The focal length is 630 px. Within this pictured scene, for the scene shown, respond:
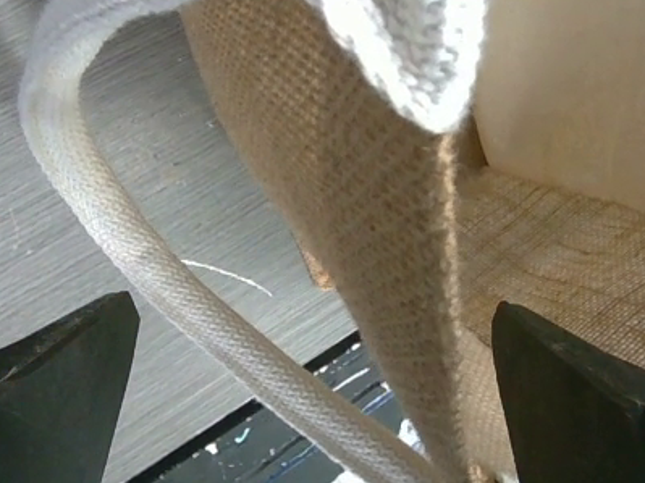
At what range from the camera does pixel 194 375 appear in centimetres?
37.3

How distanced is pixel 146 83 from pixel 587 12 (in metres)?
0.208

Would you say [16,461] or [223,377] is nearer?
[16,461]

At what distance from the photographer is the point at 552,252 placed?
1.018ft

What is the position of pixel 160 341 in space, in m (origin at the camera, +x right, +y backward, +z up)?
(-0.090, -0.353, -0.056)

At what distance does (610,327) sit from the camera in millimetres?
259

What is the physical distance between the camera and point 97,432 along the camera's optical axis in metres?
0.125

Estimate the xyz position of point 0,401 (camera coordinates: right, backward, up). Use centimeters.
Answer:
(-4.4, -8.6, -2.2)

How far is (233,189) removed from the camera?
0.335 meters

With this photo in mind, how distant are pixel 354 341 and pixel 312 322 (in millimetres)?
41

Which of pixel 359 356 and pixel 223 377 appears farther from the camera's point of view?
pixel 359 356

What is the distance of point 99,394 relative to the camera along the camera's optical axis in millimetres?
126

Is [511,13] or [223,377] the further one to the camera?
[223,377]

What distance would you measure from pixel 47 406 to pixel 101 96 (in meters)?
0.212

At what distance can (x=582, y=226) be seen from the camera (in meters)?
0.315

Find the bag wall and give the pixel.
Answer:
(354, 170)

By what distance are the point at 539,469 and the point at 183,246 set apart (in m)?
0.248

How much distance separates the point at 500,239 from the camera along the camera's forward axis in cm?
33.6
